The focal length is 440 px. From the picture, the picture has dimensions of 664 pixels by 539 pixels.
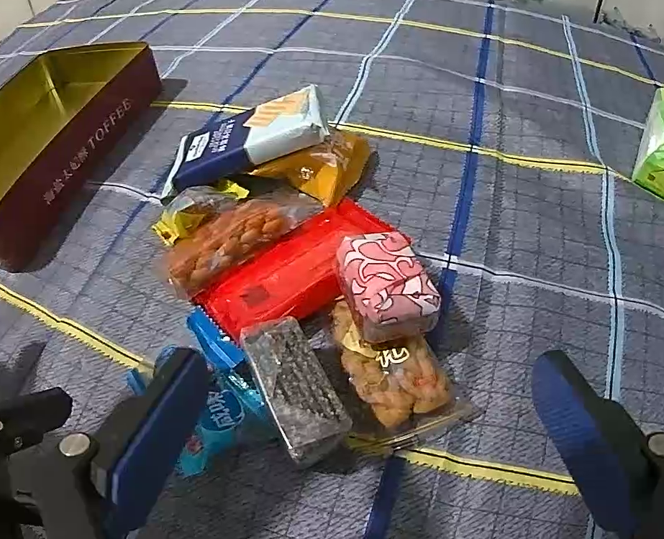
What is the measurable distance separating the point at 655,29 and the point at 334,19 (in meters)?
0.913

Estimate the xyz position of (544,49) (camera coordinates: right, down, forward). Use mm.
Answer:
(232, -239, 400)

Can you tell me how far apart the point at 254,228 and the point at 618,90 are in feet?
1.257

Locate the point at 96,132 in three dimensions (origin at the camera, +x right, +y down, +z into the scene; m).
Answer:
(-0.192, -0.104, 0.307)

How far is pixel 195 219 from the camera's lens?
0.836ft

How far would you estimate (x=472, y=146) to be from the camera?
0.303 m

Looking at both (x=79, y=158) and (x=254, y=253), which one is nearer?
(x=254, y=253)

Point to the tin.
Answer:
(32,147)

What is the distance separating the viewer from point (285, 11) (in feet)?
1.571

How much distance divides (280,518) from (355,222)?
0.161 m

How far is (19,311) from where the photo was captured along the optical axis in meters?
0.240

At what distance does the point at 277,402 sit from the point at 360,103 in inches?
10.21

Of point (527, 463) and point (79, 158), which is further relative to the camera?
point (79, 158)

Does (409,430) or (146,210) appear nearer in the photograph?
(409,430)

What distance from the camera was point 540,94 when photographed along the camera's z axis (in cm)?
34.6

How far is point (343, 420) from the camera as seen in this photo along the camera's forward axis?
0.167m

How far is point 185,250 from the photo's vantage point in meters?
0.234

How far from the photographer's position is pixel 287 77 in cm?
37.5
